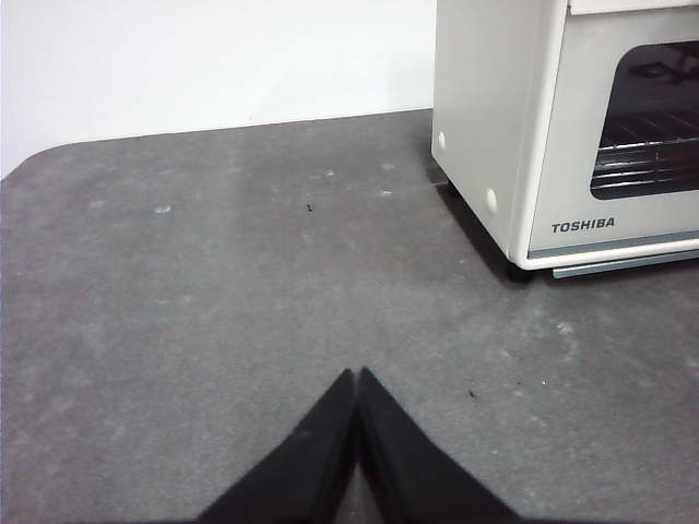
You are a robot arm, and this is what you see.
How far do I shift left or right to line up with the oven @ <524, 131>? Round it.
right: 0.09 metres
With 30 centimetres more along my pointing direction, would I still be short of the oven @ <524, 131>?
no
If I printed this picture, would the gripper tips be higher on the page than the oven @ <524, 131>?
no
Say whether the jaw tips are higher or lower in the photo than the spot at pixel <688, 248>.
lower
